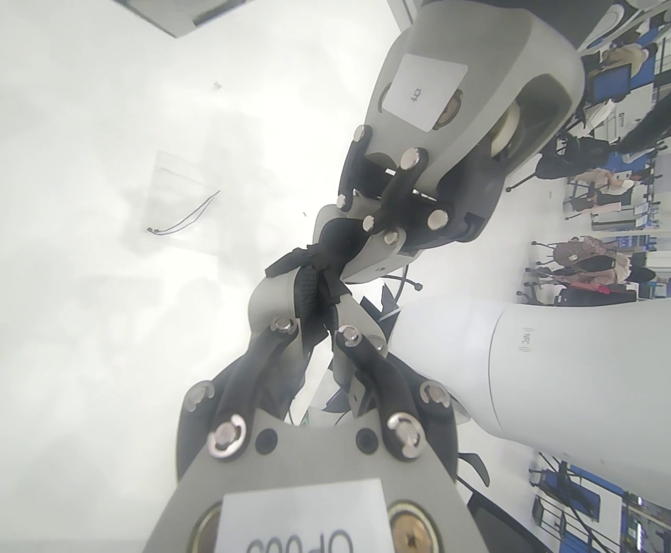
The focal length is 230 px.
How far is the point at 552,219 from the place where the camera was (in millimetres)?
4005

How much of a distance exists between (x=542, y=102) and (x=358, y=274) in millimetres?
99

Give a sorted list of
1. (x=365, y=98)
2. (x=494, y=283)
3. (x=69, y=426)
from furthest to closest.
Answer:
(x=494, y=283), (x=365, y=98), (x=69, y=426)

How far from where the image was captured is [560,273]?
10.468ft

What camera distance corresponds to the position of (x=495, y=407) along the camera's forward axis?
34.8 centimetres

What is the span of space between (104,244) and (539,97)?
1.188ft

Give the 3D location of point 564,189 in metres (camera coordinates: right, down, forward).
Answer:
(4.383, -1.545, 4.237)

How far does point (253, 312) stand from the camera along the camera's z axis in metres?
0.099

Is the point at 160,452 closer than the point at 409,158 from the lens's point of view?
No

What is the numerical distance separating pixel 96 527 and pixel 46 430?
0.128 metres

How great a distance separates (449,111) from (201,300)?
0.327 metres

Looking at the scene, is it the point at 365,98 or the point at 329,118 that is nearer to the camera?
the point at 329,118

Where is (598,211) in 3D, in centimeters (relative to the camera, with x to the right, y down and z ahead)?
(497.4, -114.7, 420.4)

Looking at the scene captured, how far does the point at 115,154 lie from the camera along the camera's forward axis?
0.261 metres

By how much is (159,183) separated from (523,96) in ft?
1.119

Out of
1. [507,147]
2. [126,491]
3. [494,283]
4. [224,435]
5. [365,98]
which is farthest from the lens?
[494,283]

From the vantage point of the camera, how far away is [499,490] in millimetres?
3004

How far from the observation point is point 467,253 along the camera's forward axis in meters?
2.303

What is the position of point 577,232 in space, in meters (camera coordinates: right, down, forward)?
(4.659, -0.770, 4.263)

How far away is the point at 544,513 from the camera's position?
3649 mm

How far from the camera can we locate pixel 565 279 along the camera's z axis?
122.49 inches

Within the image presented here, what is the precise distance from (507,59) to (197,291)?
34.1cm

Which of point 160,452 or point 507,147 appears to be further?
point 160,452
